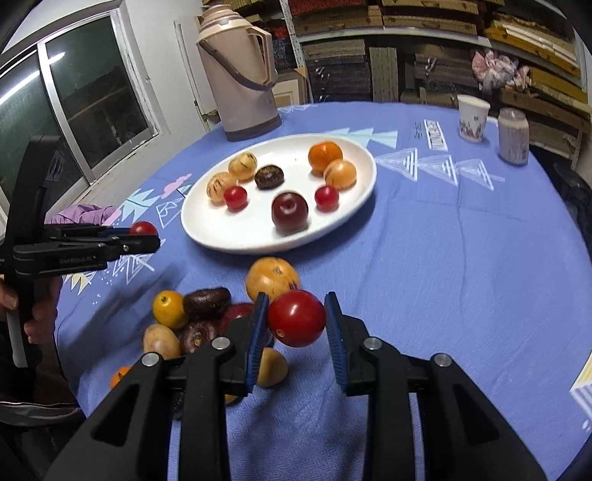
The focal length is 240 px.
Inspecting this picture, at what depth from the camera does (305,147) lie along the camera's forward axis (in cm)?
36.8

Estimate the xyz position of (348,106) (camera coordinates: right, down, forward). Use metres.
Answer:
(0.149, -0.381, 0.577)

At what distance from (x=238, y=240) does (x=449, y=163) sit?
331 millimetres

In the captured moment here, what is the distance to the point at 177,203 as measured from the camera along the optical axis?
38.0cm

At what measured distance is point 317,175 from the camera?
319 mm

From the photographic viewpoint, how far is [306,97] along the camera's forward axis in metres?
1.290

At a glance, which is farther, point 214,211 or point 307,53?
point 307,53

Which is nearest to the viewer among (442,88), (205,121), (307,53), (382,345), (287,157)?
(382,345)

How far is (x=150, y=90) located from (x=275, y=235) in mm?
1531

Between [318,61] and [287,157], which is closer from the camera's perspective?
[287,157]

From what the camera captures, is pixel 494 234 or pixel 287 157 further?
pixel 287 157

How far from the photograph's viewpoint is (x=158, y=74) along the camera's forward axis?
102.1 centimetres

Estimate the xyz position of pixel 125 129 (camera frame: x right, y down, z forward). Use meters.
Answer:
(-1.088, -0.713, 1.075)

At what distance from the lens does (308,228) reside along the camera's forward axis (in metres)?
0.246

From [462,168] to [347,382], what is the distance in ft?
1.176

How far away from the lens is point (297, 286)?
7.05 inches

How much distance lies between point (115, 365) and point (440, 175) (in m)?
0.471

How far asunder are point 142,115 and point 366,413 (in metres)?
1.736

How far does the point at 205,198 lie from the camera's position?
1.075 feet

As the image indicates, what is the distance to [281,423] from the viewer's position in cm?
12.4

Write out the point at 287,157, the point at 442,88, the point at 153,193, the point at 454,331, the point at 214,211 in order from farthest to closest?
the point at 442,88
the point at 153,193
the point at 287,157
the point at 214,211
the point at 454,331

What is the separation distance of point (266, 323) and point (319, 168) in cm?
24.0

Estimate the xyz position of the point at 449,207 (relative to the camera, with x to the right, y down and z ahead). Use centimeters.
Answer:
(18.1, -3.9, 23.2)
